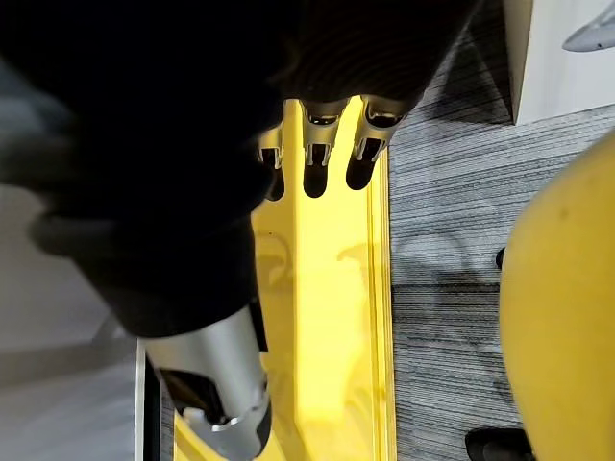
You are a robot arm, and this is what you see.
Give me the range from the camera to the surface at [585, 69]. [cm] Looks like 33.2 centimeters.
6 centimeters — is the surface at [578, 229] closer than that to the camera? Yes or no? No.
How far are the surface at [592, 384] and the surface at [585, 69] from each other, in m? The distance is about 0.426 meters.
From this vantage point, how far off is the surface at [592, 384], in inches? It's roughly 3.7 inches from the lens.
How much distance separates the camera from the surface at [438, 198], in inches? About 20.9 inches from the camera.
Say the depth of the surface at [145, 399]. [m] It's roughly 0.854 meters from the lens.
